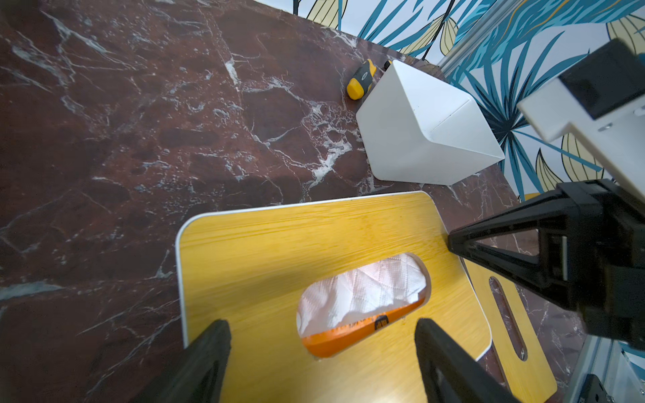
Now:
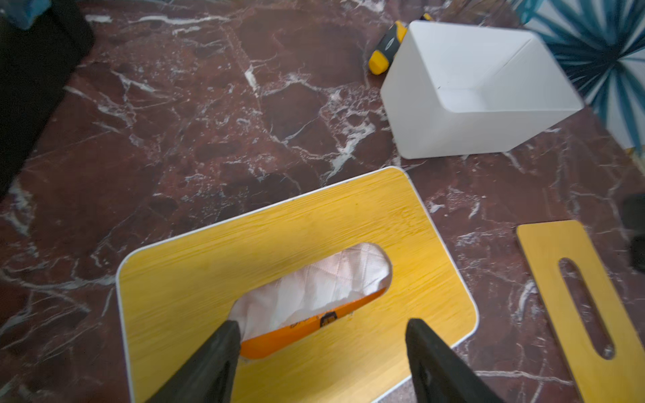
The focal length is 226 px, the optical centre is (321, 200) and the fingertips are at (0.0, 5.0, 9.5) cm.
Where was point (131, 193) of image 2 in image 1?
[56, 172]
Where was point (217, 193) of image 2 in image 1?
[185, 187]
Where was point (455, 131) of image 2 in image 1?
[427, 160]
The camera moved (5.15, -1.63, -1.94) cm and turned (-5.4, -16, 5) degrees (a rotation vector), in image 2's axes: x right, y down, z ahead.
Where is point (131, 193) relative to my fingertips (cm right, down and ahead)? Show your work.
In image 1: (56, 172)
Lens distortion: small
With the camera's turn undone = (56, 172) rotated by (5.4, 16, -5) degrees = (168, 175)
Parallax in x = 168 − 131 = 37 px
Pixels from centre = 168 − 321 = -153 px
Depth = (focal length × move right − pixels from centre × move ahead) ÷ parallax = (226 × 5.15 − (-153) × (-1.94)) ÷ 37 = (1163.9 − 296.82) ÷ 37 = 867.08 ÷ 37 = 23.4 cm
Right of the camera = (x − centre x) × depth ÷ focal length = (131 − 321) × 23.4 ÷ 226 = -19.7 cm
Down from the camera = (y − centre y) × depth ÷ focal length = (193 − 200) × 23.4 ÷ 226 = -0.7 cm
Offset = (right, down, depth) − fingertips = (-19.7, -0.7, 23.4) − (0.0, 5.0, 9.5) = (-19.7, -5.7, 13.9) cm
If I closed now, would that point be between the fingertips? no
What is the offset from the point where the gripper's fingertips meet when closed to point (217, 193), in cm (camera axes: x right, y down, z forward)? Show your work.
In image 1: (185, 187)
Lens distortion: small
With the camera's turn undone = (185, 187) rotated by (5.4, 16, -5) degrees = (258, 176)
Parallax in x = 258 − 217 = 41 px
Pixels from centre = 258 − 321 = -63 px
Depth = (focal length × move right − pixels from centre × move ahead) ÷ parallax = (226 × 5.15 − (-63) × (-1.94)) ÷ 41 = (1163.9 − 122.22) ÷ 41 = 1041.68 ÷ 41 = 25.4 cm
Right of the camera = (x − centre x) × depth ÷ focal length = (217 − 321) × 25.4 ÷ 226 = -11.7 cm
Down from the camera = (y − centre y) × depth ÷ focal length = (193 − 200) × 25.4 ÷ 226 = -0.8 cm
Offset = (right, down, depth) − fingertips = (-11.7, -0.8, 25.4) − (0.0, 5.0, 9.5) = (-11.7, -5.8, 15.9) cm
If I closed now, would that point be between the fingertips? no
